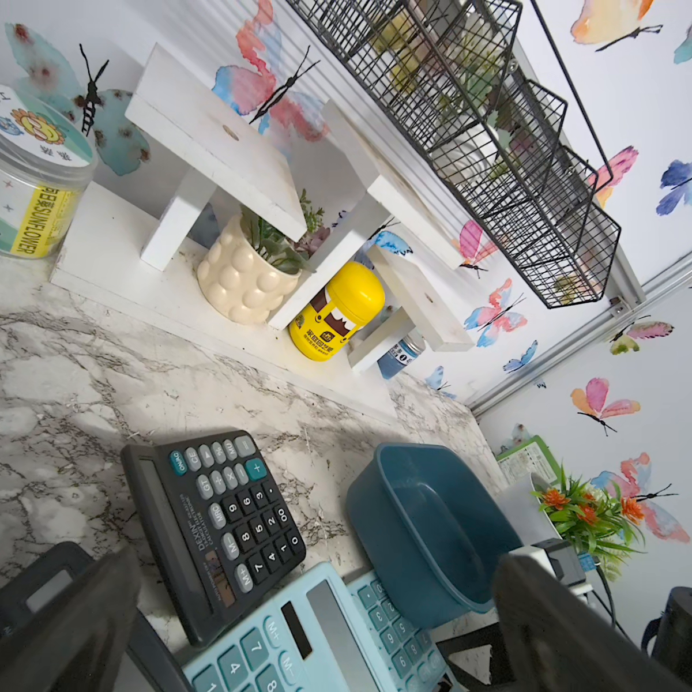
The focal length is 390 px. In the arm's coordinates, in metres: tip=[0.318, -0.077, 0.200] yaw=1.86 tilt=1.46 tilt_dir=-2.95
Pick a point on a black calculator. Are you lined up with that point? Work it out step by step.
Black calculator: at (223, 534)
Spot straight below the gripper: below the picture
Offset right in the picture ≈ 0.056 m
Offset up in the picture ≈ 0.107 m
Picture right, in the arm's axes = (cos(yaw), sin(yaw)) = (cos(1.86), sin(1.86)) = (-0.285, 0.958)
Picture up, in the arm's axes = (-sin(yaw), cos(yaw)) = (-0.958, -0.285)
Move = offset right · picture right + offset up · picture up = 0.056 · (-0.285, 0.958) + 0.107 · (-0.958, -0.285) = (-0.118, 0.023) m
Target = tip + move = (0.318, -0.077) + (-0.118, 0.023) = (0.200, -0.054) m
Length of the move = √((-0.118)² + 0.023²) = 0.120 m
Lined up (within 0.02 m)? 0.120 ≥ 0.02, so no
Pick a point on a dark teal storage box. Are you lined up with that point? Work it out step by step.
Dark teal storage box: at (434, 531)
Spot straight below the gripper: below the picture
Offset right in the picture ≈ 0.344 m
Offset up in the picture ≈ 0.227 m
Picture right, in the arm's axes = (cos(yaw), sin(yaw)) = (cos(1.86), sin(1.86)) = (-0.285, 0.958)
Picture up, in the arm's axes = (-sin(yaw), cos(yaw)) = (-0.958, -0.285)
Move = offset right · picture right + offset up · picture up = 0.344 · (-0.285, 0.958) + 0.227 · (-0.958, -0.285) = (-0.316, 0.265) m
Target = tip + move = (0.318, -0.077) + (-0.316, 0.265) = (0.002, 0.188) m
Length of the move = √((-0.316)² + 0.265²) = 0.412 m
Lined up (within 0.02 m)? 0.412 ≥ 0.02, so no
